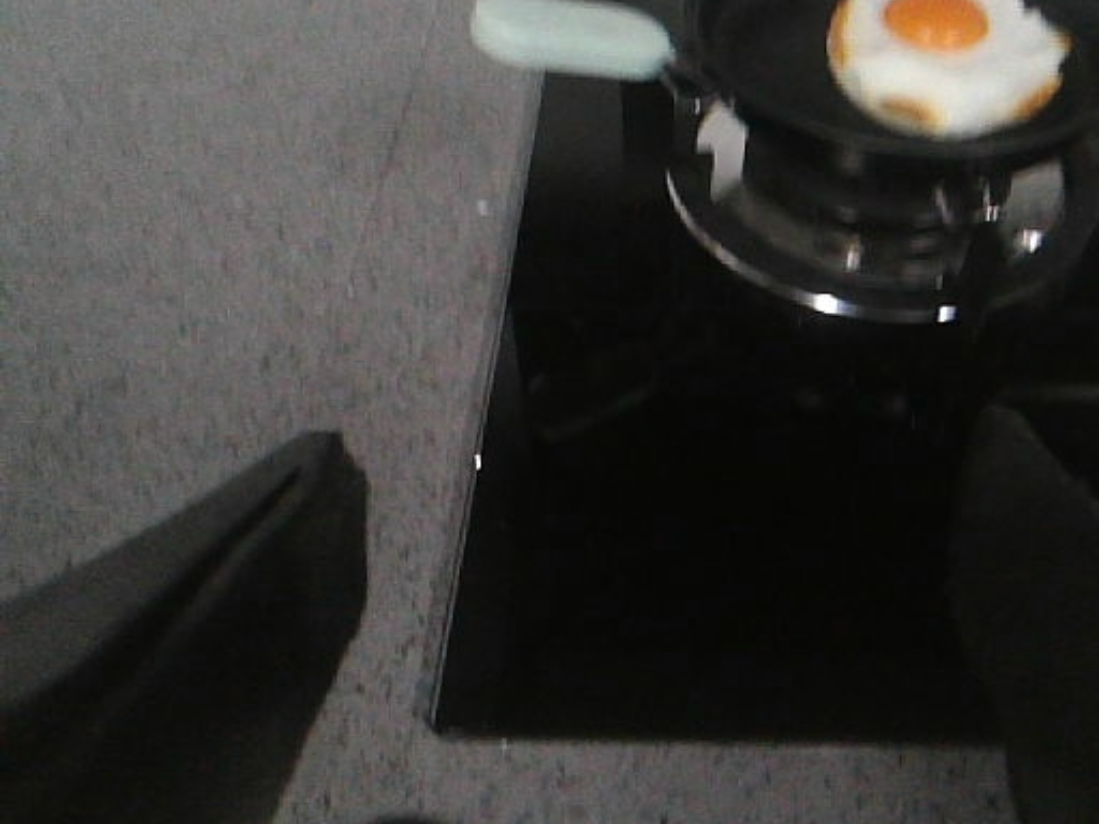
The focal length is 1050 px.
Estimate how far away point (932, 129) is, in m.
0.372
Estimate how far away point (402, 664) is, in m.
0.298
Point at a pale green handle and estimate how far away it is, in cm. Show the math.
Location: (522, 26)
Edges: (470, 21), (673, 48)
Span in pixels = √((673 - 470)² + (48 - 21)²) = 205 px
Real span ≈ 6.5 cm
Depth = focal length × real span / span in pixels = 1050 × 6.5 / 205 = 33.3 cm
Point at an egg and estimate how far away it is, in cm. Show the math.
Location: (941, 52)
Edges: (827, 52), (1067, 52)
Span in pixels = 1067 - 827 = 240 px
Real span ≈ 8.9 cm
Depth = focal length × real span / span in pixels = 1050 × 8.9 / 240 = 38.9 cm
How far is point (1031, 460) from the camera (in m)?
0.103
